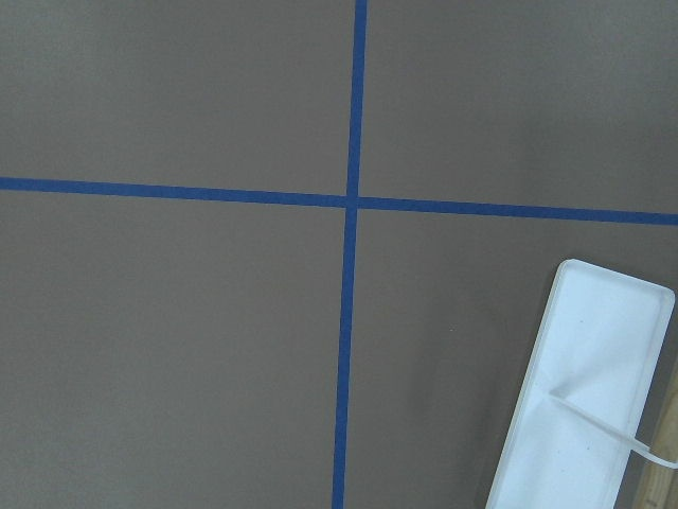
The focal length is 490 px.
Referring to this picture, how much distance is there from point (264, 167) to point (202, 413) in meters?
0.21

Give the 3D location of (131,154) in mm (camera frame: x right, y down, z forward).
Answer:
(-171, -85, 406)

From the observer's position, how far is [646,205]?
1.416 feet

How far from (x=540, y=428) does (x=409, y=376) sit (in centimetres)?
12.3

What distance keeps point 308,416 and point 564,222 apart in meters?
0.28

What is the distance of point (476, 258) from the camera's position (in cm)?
42.4

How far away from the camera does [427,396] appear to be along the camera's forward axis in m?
0.42

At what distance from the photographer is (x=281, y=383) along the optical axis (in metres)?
0.42

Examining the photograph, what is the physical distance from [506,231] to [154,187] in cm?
30.0

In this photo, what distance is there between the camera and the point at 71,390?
16.00 inches

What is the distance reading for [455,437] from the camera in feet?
1.40

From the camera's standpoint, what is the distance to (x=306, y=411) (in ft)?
1.37

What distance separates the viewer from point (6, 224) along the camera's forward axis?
401 millimetres

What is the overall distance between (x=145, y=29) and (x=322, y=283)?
256 mm

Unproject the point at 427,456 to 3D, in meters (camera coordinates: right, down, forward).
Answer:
(0.076, 0.171, 0.424)

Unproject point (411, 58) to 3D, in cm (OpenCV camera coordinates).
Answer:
(6.1, -16.8, 41.8)

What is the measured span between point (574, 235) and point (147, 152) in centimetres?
36.9

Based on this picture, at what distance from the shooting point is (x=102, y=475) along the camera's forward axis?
0.41 meters
